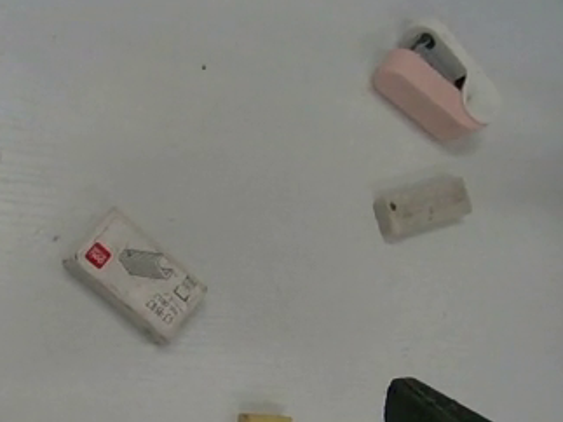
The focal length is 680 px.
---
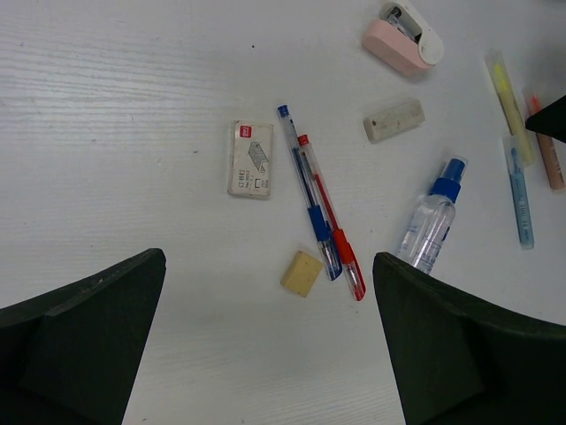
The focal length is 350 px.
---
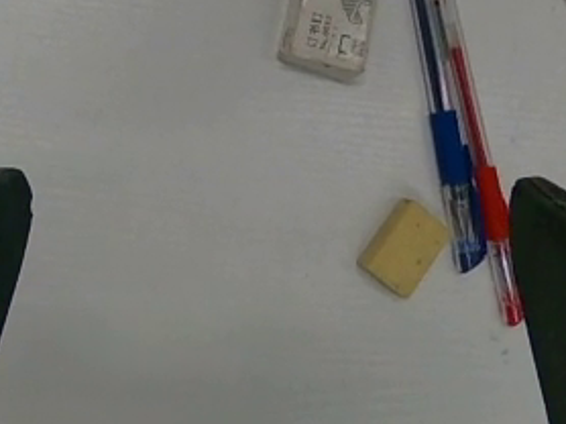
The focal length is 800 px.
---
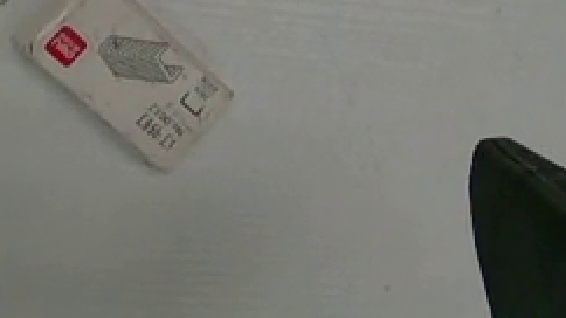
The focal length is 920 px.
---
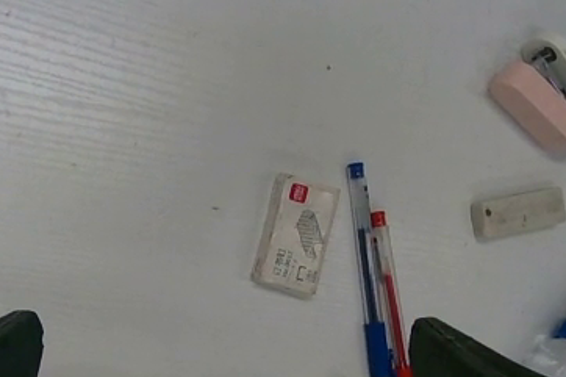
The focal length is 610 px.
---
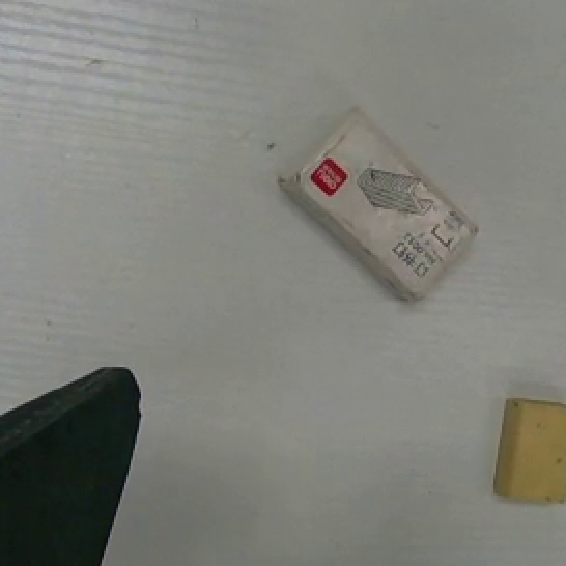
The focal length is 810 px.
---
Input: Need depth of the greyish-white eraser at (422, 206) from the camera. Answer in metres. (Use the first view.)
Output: 0.349 m
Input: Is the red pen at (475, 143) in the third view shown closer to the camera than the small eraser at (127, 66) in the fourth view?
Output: Nope
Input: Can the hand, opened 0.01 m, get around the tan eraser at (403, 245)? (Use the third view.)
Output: Nope
